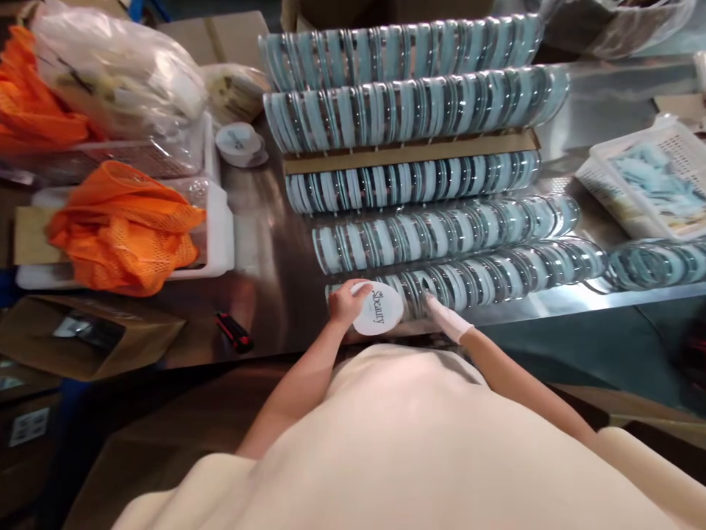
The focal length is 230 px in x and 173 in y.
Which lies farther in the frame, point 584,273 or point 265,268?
point 265,268

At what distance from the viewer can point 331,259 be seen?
0.567 meters

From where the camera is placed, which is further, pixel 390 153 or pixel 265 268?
pixel 265 268

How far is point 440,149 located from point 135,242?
73.9 cm

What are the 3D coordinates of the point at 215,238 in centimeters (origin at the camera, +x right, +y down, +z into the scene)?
(-30.9, -8.0, 55.9)

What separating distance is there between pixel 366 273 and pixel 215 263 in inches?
15.03

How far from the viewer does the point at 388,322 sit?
508 millimetres

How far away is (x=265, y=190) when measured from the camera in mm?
980

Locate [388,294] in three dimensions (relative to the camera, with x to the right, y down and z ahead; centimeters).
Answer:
(8.0, 8.7, 51.2)

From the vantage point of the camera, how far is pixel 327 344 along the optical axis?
427mm

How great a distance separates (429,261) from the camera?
0.662 m

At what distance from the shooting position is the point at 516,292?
0.508 metres

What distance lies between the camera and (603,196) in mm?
617

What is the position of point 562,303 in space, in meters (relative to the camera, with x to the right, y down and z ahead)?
(0.594, 0.143, 0.610)

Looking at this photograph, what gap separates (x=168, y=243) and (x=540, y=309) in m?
0.967

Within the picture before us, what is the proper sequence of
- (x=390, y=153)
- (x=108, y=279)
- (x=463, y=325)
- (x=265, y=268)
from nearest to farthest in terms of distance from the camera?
1. (x=463, y=325)
2. (x=108, y=279)
3. (x=390, y=153)
4. (x=265, y=268)

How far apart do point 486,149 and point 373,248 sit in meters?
0.449

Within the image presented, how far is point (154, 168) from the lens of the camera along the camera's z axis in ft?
1.868

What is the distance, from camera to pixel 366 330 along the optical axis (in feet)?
1.670

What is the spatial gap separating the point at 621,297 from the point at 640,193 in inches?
14.26

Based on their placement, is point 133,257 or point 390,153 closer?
point 133,257

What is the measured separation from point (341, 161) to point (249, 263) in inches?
18.38

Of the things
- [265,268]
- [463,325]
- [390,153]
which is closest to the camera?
[463,325]
